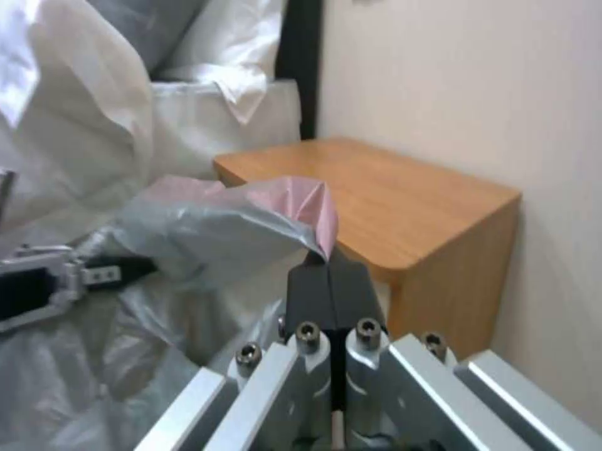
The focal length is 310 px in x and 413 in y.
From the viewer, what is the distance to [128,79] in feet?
1.39

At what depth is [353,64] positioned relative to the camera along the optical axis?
2.287 feet

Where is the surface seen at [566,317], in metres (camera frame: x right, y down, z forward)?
(0.405, 0.102, 0.460)

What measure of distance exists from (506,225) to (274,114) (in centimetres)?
49.2

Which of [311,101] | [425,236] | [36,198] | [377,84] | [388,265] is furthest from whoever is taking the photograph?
[311,101]

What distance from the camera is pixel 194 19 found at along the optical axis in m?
0.68

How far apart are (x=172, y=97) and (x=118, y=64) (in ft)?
0.51

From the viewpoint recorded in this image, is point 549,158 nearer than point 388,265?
No

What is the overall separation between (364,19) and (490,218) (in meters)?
0.43

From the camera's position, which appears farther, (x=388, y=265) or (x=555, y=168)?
(x=555, y=168)

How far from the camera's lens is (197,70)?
65.7cm

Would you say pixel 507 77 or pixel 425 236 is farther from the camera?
pixel 507 77

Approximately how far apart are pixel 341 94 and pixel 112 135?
500mm

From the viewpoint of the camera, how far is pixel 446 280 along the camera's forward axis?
35.4 cm

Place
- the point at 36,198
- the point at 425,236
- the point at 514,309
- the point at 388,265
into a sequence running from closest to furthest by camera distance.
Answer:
the point at 388,265
the point at 425,236
the point at 36,198
the point at 514,309

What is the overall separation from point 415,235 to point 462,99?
12.01 inches

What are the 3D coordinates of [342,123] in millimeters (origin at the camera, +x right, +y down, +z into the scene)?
(104, -193, 753)

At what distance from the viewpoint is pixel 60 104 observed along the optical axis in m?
0.40

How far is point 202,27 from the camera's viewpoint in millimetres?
672

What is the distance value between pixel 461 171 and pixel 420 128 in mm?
102

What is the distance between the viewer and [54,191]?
0.43 metres

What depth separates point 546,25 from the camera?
1.387 ft

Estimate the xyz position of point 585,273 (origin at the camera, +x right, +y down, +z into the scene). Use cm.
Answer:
(40.9, 4.9, 43.4)
